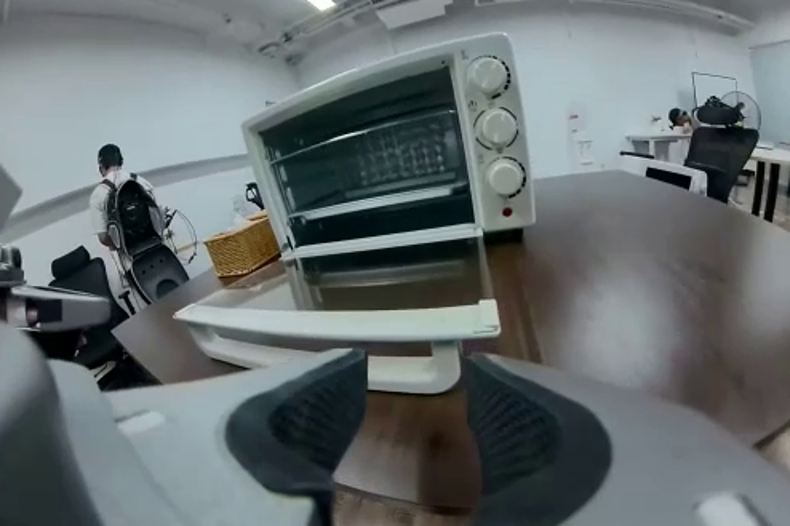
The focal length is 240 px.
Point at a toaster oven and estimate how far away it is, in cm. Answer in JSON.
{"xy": [403, 151], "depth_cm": 52.8}
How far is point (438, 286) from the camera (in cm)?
26.1
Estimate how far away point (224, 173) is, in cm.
237.6
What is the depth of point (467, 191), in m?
0.321
